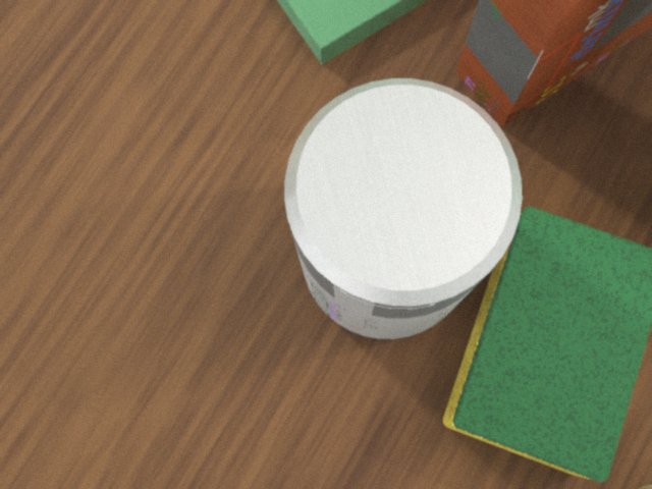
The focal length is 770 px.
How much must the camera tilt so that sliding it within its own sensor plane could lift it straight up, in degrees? 77
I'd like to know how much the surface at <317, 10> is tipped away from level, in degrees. 0
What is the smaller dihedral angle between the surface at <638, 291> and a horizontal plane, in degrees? 0
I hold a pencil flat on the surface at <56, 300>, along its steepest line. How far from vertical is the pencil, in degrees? 90
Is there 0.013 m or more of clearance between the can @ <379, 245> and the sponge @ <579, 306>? No.
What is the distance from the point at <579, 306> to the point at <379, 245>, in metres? 0.109
